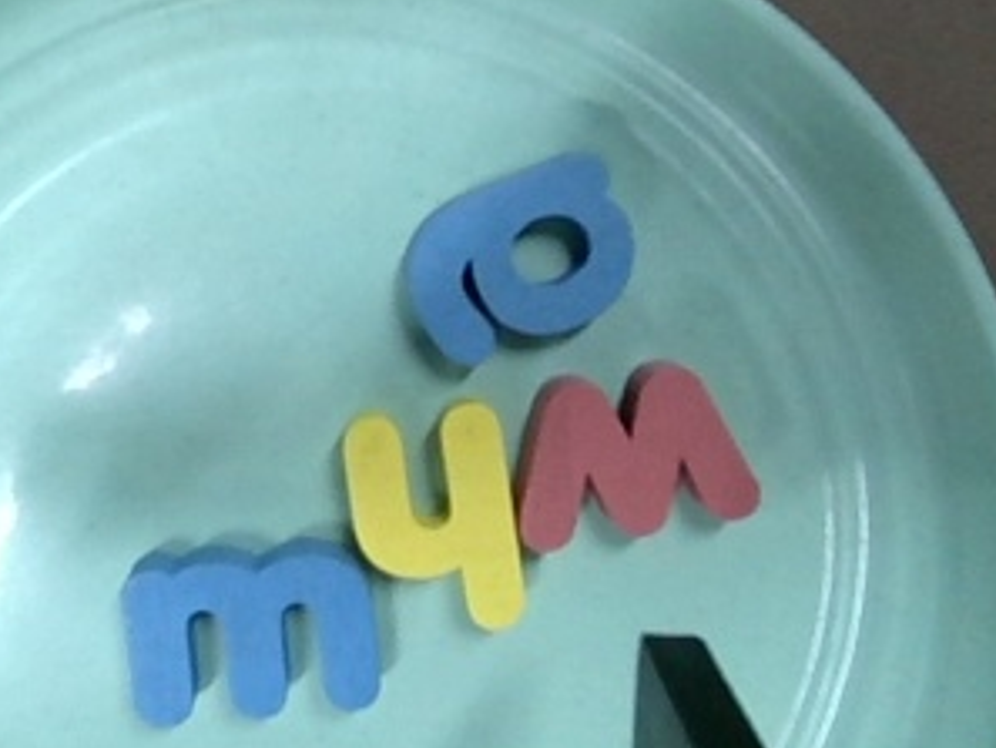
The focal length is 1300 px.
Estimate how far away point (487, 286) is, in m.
0.19
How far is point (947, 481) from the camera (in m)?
0.18
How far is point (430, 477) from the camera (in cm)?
19.8
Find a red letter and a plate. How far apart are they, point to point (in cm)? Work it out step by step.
Red letter: pixel (672, 437), depth ≈ 19.0 cm
Plate: pixel (21, 303), depth ≈ 19.6 cm
Offset across the image ≈ 9.9 cm
Depth offset = 19.6 − 19.0 = 0.6 cm
Total distance = √(offset across the image² + depth offset²) = √(9.9² + 0.6²) = 9.9 cm
